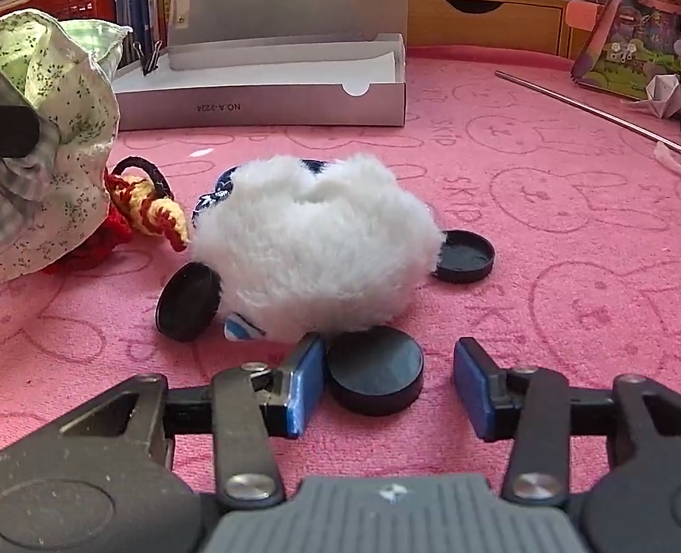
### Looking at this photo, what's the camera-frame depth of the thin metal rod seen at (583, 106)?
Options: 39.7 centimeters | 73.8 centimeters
39.7 centimeters

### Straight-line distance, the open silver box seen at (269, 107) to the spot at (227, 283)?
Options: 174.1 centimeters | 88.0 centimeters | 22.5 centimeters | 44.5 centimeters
22.5 centimeters

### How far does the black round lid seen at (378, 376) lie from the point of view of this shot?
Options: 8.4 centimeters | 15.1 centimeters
15.1 centimeters

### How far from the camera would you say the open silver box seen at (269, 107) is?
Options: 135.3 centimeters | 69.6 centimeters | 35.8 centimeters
35.8 centimeters

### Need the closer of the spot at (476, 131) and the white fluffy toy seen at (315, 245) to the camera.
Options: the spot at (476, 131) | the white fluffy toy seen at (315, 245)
the white fluffy toy seen at (315, 245)

